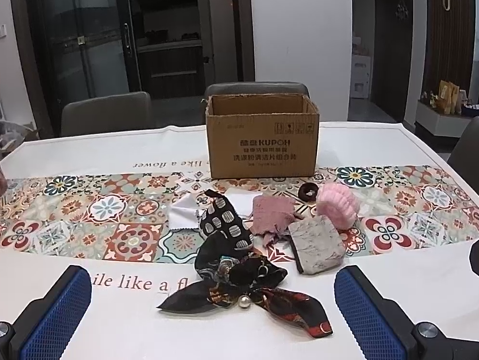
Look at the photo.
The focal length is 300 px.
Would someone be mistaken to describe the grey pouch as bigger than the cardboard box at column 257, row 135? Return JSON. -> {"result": "yes"}
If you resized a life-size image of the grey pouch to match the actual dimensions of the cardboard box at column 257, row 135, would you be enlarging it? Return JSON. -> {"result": "yes"}
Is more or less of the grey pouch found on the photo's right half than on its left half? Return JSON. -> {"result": "more"}
